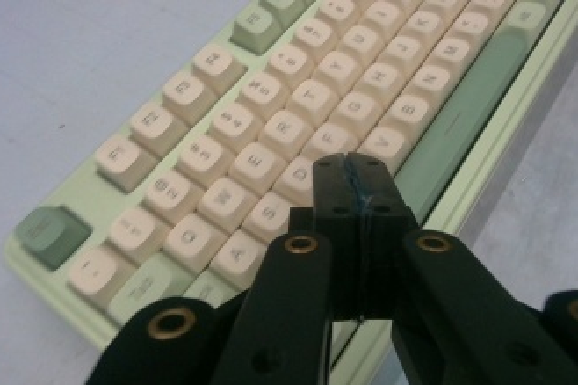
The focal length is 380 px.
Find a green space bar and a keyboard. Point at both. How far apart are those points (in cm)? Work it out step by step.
Green space bar: pixel (433, 162), depth ≈ 14.3 cm
Keyboard: pixel (401, 81), depth ≈ 16.3 cm
Difference in the image plane ≈ 3.8 cm
Depth difference = 16.3 - 14.3 = 2.0 cm
Distance = √(difference in the image plane² + depth difference²) = √(3.8² + 2.0²) = 4.3 cm
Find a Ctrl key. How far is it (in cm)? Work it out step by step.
Location: (51, 232)
Edges: (31, 213), (71, 252)
Size in the image = √((71 - 31)² + (252 - 213)²) = 56 px
Real size ≈ 2.0 cm
Depth = focal length × real size / size in the image = 380 × 2.0 / 56 = 13.6 cm
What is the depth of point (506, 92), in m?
0.17
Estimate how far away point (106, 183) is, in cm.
15.3
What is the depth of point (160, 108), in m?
0.15
